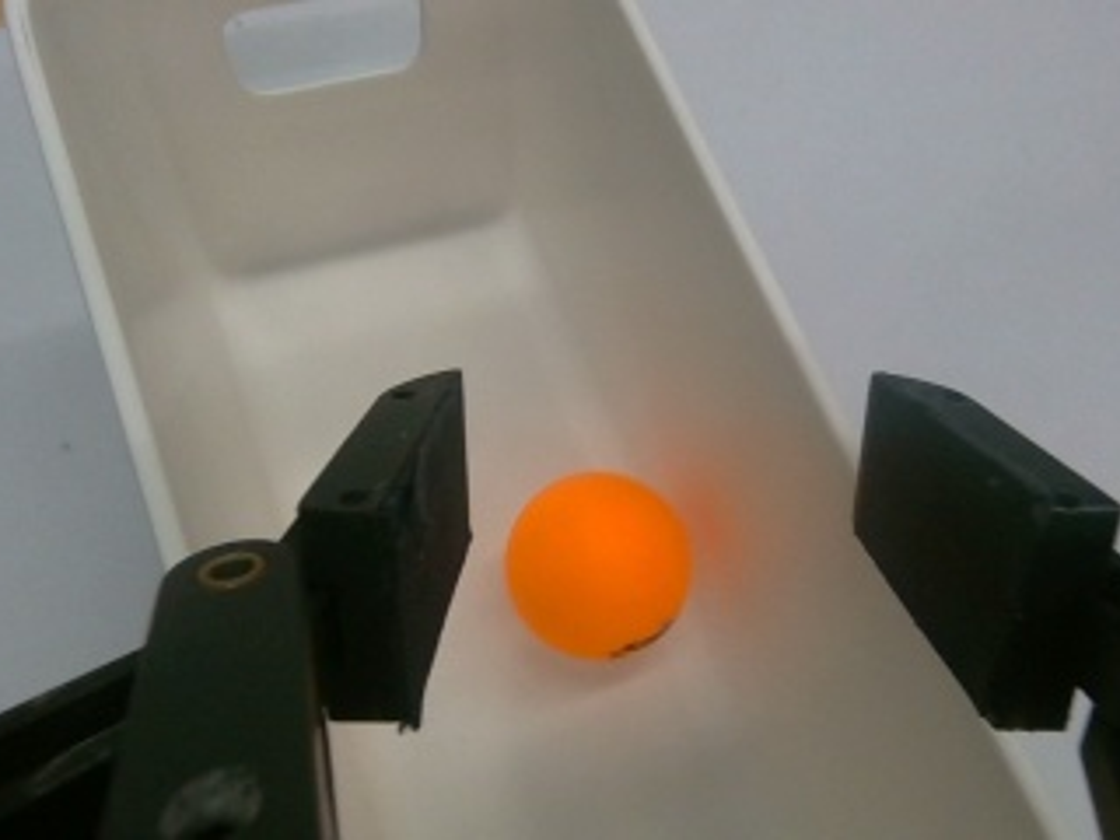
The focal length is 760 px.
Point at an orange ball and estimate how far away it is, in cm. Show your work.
Location: (600, 544)
Edge pixels: (509, 565), (691, 565)
Size in the image = 691 − 509 = 182 px
Real size ≈ 4.2 cm
Depth = focal length × real size / size in the image = 760 × 4.2 / 182 = 17.5 cm
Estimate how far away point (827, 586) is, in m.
0.139
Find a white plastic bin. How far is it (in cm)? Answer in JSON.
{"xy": [355, 236], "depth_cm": 21.0}
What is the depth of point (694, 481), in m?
0.176
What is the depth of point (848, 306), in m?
0.245
